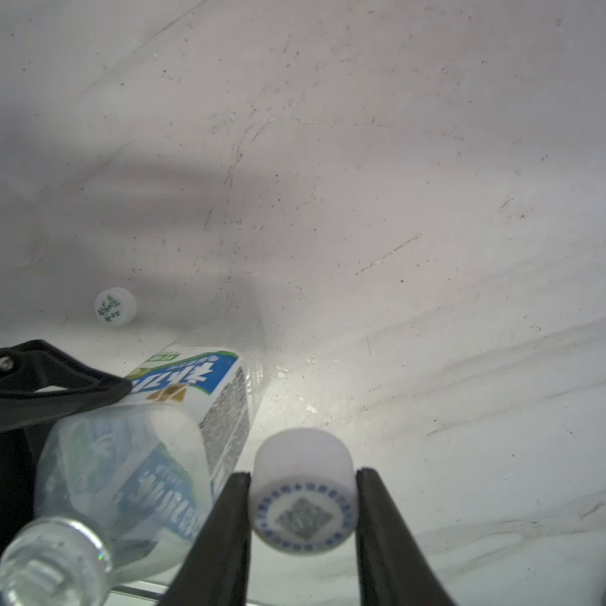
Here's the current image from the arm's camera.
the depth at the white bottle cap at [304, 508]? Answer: about 3.3in
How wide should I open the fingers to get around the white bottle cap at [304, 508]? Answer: about 1.0in
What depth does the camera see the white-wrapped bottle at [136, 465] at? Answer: about 4.8in
